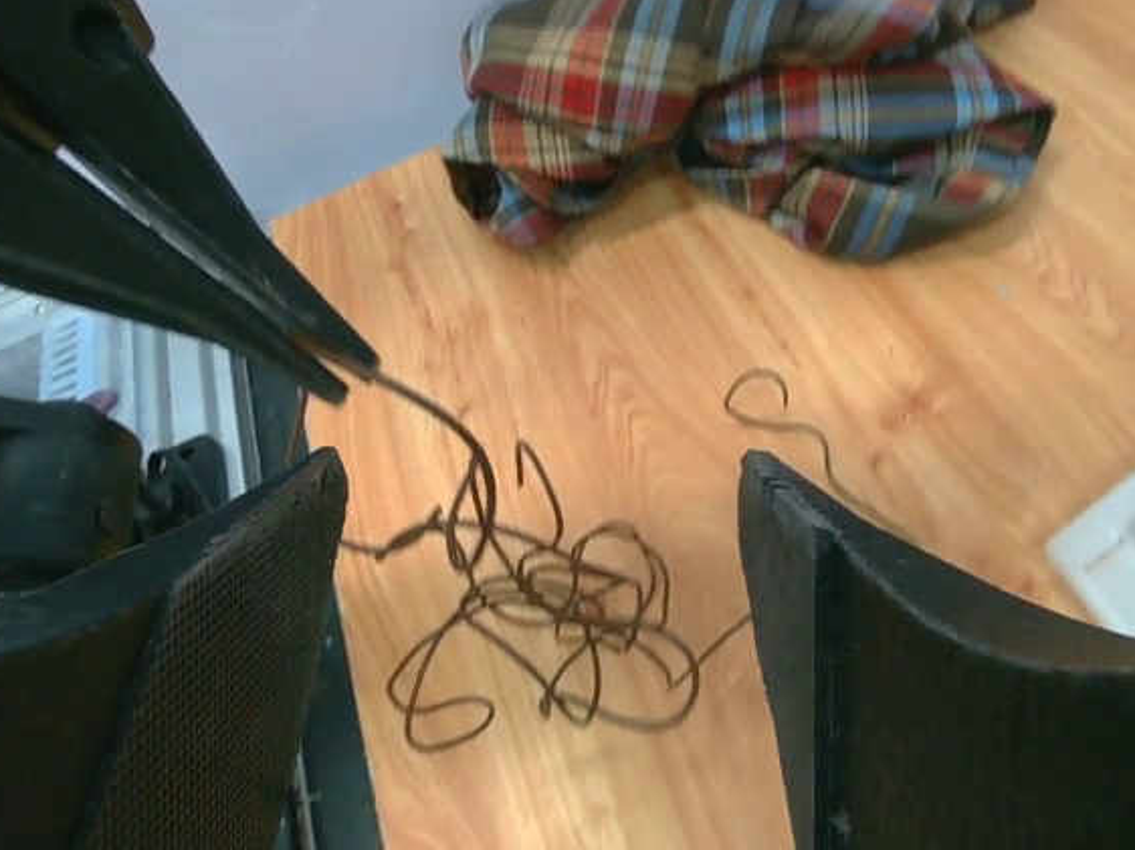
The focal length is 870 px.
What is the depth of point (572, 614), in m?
0.385
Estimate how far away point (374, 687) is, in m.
0.389
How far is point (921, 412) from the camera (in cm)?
39.7
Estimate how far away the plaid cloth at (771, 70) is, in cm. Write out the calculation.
Physical size ≈ 27.9 cm
Edge pixels: (465, 70), (1000, 70)
Size in the image = 1000 - 465 = 535 px
Depth = focal length × physical size / size in the image = 870 × 27.9 / 535 = 45.4 cm
